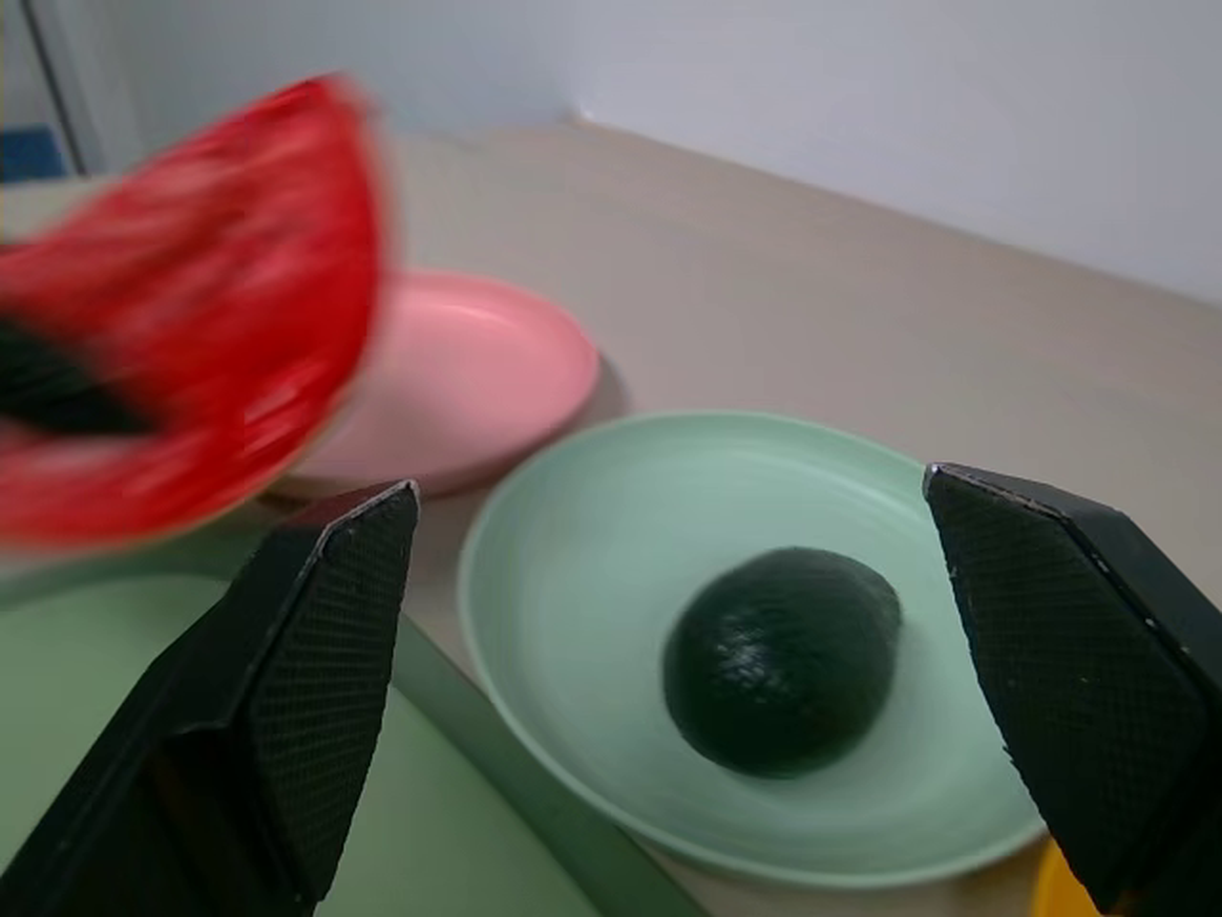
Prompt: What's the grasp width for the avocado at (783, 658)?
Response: 6.0cm

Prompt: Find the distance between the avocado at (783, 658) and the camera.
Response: 18.7cm

